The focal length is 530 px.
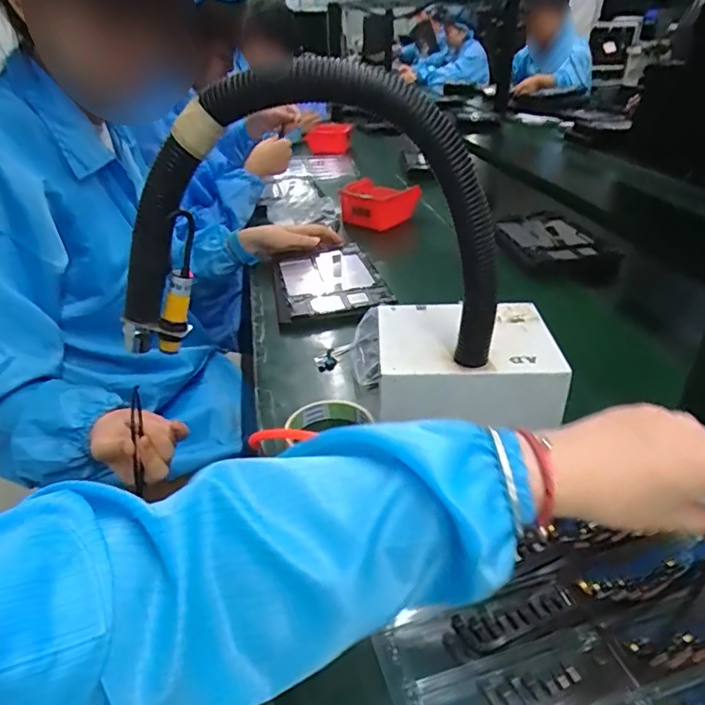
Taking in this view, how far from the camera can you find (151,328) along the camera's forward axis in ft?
1.399

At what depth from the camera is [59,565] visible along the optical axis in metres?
0.222

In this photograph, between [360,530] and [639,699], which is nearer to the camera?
[360,530]

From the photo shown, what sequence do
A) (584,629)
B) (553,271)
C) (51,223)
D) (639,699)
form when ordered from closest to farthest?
(639,699)
(584,629)
(51,223)
(553,271)

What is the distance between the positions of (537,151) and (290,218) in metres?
1.103

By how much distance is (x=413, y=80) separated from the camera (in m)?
2.310

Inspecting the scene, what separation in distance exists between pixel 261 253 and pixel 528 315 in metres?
0.512

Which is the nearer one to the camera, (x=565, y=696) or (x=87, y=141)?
(x=565, y=696)

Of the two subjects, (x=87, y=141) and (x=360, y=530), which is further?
(x=87, y=141)

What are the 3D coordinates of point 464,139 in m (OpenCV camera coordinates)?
(0.383, -0.729, 1.827)

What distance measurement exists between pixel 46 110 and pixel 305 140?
3.250 feet

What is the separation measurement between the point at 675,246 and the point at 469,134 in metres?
0.750

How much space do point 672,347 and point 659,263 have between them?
0.799 feet

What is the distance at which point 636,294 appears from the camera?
1.533m

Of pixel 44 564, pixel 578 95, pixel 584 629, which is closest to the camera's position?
pixel 44 564

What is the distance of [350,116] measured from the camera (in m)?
1.662

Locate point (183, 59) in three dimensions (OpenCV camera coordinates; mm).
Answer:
(-221, -384, 697)

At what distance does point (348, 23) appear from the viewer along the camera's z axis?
7.499ft

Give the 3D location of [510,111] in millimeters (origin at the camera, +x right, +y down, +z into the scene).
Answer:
(525, -801, 1769)

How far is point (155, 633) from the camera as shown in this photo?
0.783 ft

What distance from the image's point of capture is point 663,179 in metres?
1.343

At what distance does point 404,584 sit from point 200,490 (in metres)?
0.119

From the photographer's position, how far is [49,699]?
205 mm
